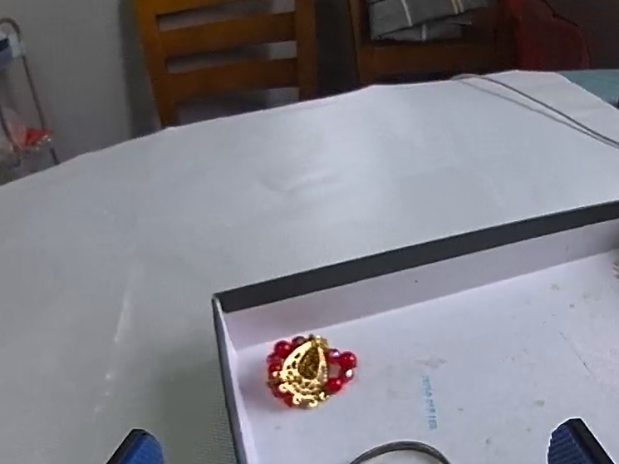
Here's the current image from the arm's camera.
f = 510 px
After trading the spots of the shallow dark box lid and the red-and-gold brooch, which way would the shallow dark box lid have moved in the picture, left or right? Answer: left
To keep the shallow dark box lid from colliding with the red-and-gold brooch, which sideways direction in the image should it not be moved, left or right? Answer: left
